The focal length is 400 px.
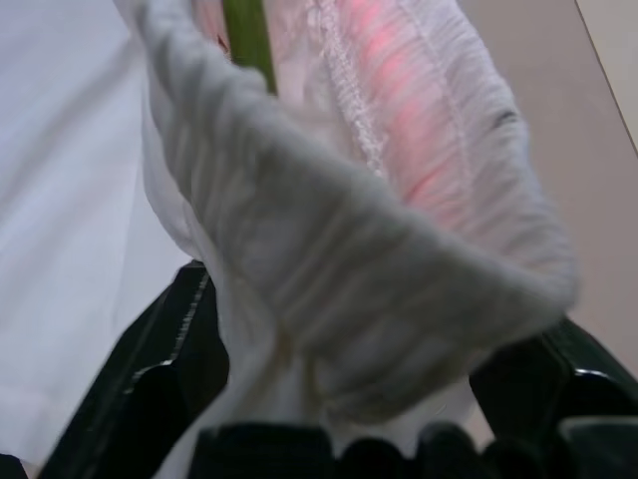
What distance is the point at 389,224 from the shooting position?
0.247 ft

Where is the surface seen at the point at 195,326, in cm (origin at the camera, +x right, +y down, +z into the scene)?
(-1.9, 1.5, 6.4)

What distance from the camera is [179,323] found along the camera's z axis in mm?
63

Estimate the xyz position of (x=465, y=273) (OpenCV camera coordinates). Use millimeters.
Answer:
(28, 8, 73)

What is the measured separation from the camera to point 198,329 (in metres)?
0.064

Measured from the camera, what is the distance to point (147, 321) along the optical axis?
0.210ft

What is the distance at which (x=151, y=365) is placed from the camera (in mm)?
60

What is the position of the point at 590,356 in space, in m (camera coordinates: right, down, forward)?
(0.046, 0.021, 0.064)

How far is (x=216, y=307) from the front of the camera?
0.223 ft

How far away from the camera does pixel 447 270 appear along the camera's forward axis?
0.074 m

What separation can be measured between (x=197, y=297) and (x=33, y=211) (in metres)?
0.158

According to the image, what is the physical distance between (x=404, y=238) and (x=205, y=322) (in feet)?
0.128

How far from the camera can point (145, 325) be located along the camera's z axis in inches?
2.51

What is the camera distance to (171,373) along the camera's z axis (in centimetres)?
6.0
